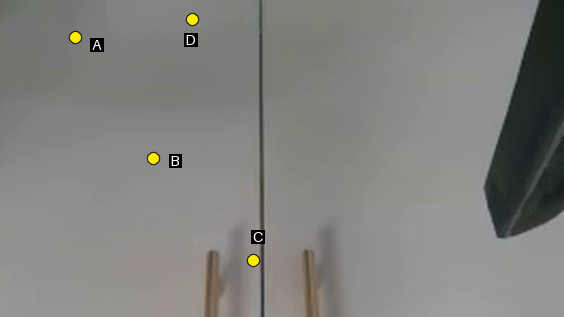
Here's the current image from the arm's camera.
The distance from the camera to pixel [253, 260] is 570 millimetres.
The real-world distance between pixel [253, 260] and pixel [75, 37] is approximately 374 millimetres.
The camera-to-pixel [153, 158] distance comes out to 650 millimetres.
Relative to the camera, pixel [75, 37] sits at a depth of 782 millimetres.
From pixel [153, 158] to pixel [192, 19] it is 221 millimetres.
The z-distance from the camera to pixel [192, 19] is 802 millimetres.
